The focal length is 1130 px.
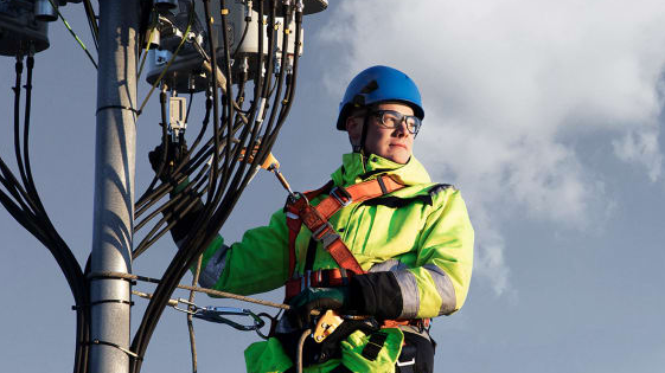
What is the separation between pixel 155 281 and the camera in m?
5.53

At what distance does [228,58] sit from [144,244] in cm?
121

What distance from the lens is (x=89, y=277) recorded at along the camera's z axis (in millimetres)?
5562

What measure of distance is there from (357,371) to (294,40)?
5.99 ft

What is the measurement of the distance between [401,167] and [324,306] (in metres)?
0.93

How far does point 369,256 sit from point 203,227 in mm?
827

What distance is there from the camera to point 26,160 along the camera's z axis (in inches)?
230

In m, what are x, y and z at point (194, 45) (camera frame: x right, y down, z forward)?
(-0.76, -0.78, 6.35)

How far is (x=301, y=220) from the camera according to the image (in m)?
5.50

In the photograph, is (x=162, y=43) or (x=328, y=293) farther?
(x=162, y=43)

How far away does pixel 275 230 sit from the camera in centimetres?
598

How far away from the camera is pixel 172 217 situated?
6.02 metres

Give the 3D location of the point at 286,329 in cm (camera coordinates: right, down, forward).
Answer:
(-22, 67, 529)

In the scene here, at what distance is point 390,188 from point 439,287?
0.65 m

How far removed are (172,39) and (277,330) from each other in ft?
6.55

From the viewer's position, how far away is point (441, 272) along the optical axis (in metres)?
5.06

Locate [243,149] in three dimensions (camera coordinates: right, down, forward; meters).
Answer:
(-0.45, -0.19, 5.77)

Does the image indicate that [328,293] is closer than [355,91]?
Yes

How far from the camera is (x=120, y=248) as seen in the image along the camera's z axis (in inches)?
221

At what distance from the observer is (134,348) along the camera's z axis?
18.1 feet
